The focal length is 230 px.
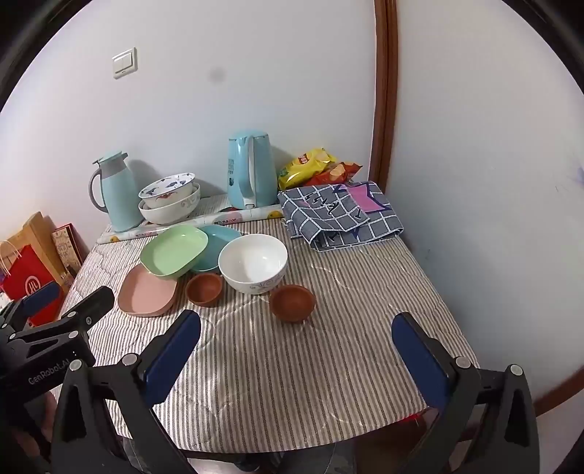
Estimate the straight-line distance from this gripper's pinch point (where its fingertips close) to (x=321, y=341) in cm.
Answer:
22.8

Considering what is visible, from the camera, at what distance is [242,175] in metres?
0.483

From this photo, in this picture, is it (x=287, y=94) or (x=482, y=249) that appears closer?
(x=482, y=249)

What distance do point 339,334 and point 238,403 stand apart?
0.188 m

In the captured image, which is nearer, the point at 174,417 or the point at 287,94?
the point at 174,417

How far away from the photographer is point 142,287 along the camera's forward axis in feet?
1.290

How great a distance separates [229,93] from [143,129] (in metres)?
0.295

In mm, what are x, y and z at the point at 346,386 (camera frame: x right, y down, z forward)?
(70, 196, 271)

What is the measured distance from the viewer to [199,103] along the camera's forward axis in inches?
20.37

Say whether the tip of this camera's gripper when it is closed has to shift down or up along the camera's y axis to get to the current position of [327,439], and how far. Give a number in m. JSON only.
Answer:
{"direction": "down", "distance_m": 0.212}

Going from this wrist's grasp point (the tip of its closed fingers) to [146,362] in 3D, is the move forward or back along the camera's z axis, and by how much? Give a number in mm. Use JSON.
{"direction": "back", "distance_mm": 67}

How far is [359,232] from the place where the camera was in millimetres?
513

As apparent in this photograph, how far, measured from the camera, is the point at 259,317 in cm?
36.1

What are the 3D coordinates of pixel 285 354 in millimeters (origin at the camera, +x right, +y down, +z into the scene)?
(-17, 159, 311)

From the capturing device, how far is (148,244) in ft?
1.374

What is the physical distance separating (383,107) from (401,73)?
142 mm

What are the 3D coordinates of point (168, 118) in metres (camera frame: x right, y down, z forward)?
(-0.391, -0.397, 0.519)

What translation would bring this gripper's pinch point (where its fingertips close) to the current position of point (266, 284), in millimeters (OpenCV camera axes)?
(-50, 21, 227)

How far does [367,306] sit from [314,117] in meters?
0.573

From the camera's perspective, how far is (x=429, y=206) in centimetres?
53.4

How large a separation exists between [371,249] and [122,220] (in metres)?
0.708

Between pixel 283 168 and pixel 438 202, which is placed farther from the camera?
pixel 283 168

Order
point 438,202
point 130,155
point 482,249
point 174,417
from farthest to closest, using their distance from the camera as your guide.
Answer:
point 130,155 > point 438,202 > point 482,249 > point 174,417

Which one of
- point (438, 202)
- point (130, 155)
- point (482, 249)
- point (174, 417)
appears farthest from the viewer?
point (130, 155)

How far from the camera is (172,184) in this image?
0.622 m

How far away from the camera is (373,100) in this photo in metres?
0.598

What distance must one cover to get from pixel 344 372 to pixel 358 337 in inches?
2.56
